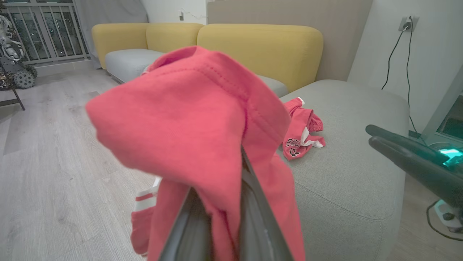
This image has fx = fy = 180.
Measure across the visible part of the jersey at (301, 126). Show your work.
Physical size ~ 17.0 cm
Endpoints: (297, 97), (305, 154)
Size in the image = sqrt((305 - 297)**2 + (154 - 97)**2) = 58 px
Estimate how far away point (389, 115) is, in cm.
74.4
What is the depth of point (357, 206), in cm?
38.0
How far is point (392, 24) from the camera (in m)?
1.126
